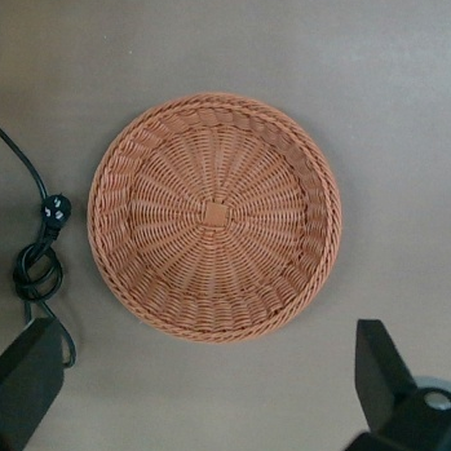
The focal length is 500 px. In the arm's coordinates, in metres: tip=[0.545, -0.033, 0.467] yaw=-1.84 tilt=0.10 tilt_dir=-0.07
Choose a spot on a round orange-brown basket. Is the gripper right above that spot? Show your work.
Round orange-brown basket: at (216, 207)
Going straight down, the gripper lands at: (245, 183)
Offset right in the picture ≈ -0.036 m
Offset up in the picture ≈ -0.029 m
Picture right, in the arm's axes = (cos(yaw), sin(yaw)) = (cos(-1.84), sin(-1.84)) = (-0.266, -0.964)
Picture up, in the arm's axes = (-sin(yaw), cos(yaw)) = (0.964, -0.266)
Move = offset right × picture right + offset up × picture up = -0.036 × (-0.266, -0.964) + (-0.029) × (0.964, -0.266) = (-0.018, 0.042) m
Goal = tip + move = (0.545, -0.033) + (-0.018, 0.042) = (0.527, 0.009) m
Distance to move = √((-0.018)² + 0.042²) = 0.046 m
Lined up (within 0.02 m)? 0.046 ≥ 0.02, so no
